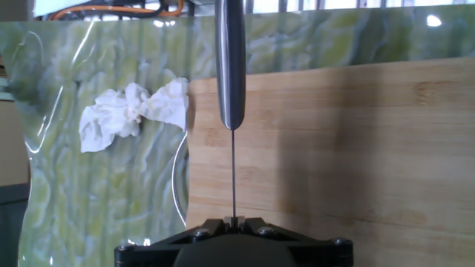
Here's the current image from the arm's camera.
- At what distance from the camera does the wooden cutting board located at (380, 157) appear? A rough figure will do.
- The camera is 0.29 m from the wooden cutting board located at (380, 157).
